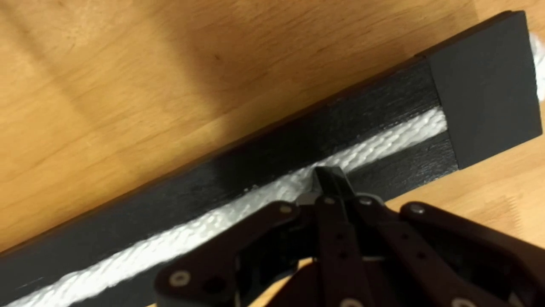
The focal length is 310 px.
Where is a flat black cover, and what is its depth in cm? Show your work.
Location: (485, 94)
Edges: (472, 27), (508, 148)
Size in pixels = √((508 - 472)² + (148 - 27)²) = 126 px
Physical size ≈ 6.7 cm
Depth = focal length · physical size / size in pixels = 310 · 6.7 / 126 = 16.5 cm
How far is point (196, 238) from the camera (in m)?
0.175
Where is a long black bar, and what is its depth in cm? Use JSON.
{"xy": [272, 158], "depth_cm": 16.1}
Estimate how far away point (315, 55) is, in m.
0.198
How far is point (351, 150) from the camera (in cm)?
16.1
